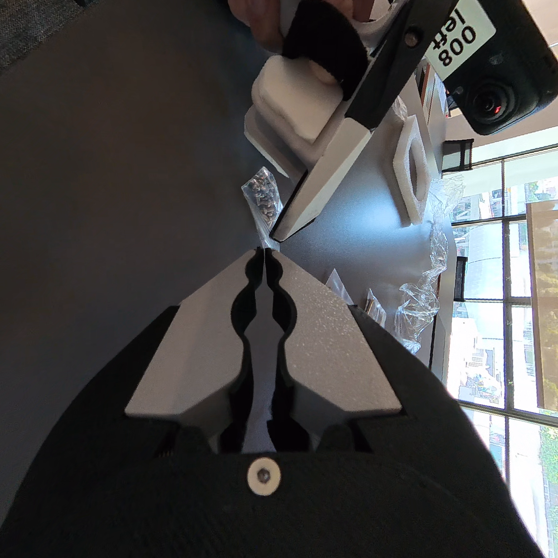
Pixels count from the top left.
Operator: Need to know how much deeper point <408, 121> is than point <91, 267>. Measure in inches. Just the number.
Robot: 12.6
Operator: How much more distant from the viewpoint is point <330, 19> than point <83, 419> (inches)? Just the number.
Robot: 2.2
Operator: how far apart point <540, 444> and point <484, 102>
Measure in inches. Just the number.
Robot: 143.6
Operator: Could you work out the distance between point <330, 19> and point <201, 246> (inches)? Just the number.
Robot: 4.4
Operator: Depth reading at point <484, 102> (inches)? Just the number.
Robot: 7.0
